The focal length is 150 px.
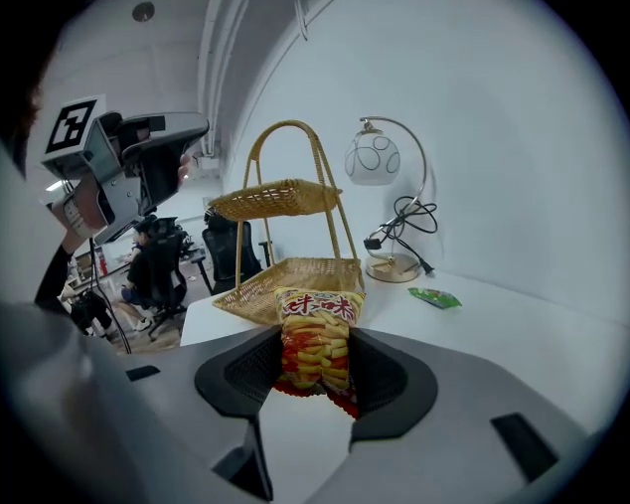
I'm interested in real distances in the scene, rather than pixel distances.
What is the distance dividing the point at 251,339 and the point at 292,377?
34mm

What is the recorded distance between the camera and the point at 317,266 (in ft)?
1.300

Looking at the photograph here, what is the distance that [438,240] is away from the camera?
0.348 m

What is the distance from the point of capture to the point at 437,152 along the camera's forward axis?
0.285 meters

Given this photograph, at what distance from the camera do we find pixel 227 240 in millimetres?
1443

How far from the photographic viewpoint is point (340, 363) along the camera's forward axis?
0.241 ft

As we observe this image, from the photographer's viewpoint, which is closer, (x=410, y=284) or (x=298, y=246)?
(x=410, y=284)

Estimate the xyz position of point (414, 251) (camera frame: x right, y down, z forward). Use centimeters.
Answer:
(30.7, -0.4, 41.4)

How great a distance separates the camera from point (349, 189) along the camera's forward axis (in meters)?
0.564

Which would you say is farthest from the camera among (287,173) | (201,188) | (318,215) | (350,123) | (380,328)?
(201,188)

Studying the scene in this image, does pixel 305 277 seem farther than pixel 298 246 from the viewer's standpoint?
No

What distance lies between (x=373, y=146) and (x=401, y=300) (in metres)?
0.319

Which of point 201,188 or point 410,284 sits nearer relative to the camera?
point 410,284

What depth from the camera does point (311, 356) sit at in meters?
0.074

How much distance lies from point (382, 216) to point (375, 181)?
0.651 feet

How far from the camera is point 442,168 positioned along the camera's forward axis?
0.950ft

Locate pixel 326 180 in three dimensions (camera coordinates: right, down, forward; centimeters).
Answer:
(5.2, -32.8, 65.1)

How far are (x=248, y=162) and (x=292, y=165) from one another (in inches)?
28.70

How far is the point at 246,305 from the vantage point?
0.890 ft

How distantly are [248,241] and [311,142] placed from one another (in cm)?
150.1

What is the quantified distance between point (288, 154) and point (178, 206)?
5.327m

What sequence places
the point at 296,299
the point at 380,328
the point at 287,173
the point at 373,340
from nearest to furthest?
the point at 373,340 → the point at 296,299 → the point at 380,328 → the point at 287,173

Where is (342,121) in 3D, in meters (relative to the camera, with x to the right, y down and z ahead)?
(0.108, -0.518, 0.487)
